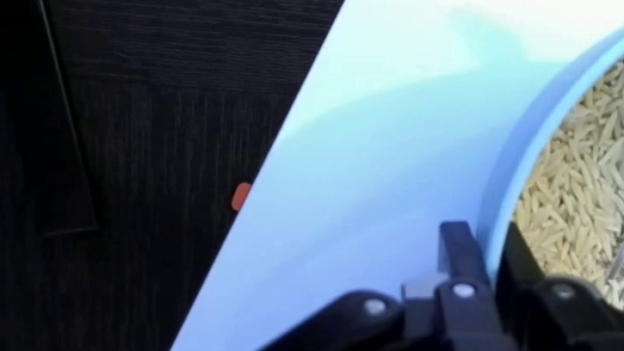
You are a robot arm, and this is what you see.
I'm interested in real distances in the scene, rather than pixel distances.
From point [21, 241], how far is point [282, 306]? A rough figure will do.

I'd say 0.76 m.

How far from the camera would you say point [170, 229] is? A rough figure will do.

Its depth is about 0.88 m.

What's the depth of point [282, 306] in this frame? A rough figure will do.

Maybe 0.23 m.

